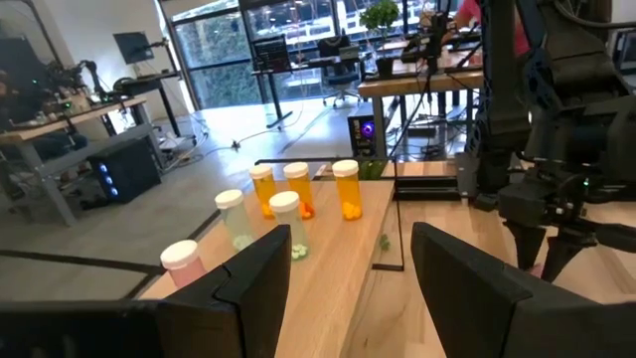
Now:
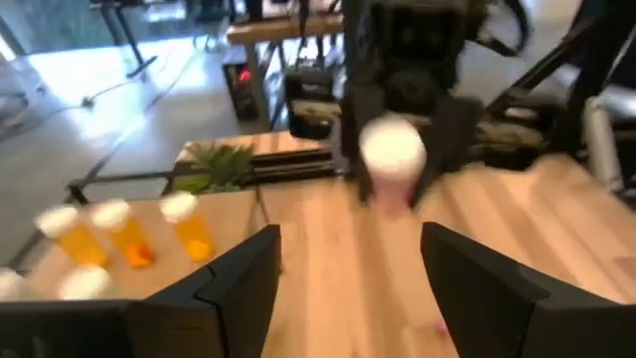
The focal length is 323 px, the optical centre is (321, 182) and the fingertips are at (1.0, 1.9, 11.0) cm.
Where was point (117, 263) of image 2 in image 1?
[285, 214]
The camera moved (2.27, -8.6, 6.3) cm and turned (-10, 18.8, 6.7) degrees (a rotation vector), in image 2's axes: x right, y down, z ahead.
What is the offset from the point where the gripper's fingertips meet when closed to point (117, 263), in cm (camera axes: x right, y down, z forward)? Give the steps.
Match in image 1: (285, 214)
Lens distortion: small
Without the rotation = (285, 214) rotated by (10, -18.8, -6.7) degrees = (171, 168)
Disparity in y = 168 - 263 = -95 px
Pixels from centre = 168 - 182 = -14 px
Depth = (focal length * move down - pixels from centre * move ahead) / disparity = (323 * (-8.6) - (-14) * 6.3) / (-95) = (-2777.8 - (-88.2)) / (-95) = -2689.6 / (-95) = 28.3 cm
Right of the camera ≈ -18.1 cm
Down from the camera ≈ 7.2 cm
From the fingertips = (right, down, depth) - fingertips = (-18.1, 7.2, 28.3) - (1.0, 1.9, 11.0) = (-19.1, 5.3, 17.3) cm
Is that point where the fingertips would close? no
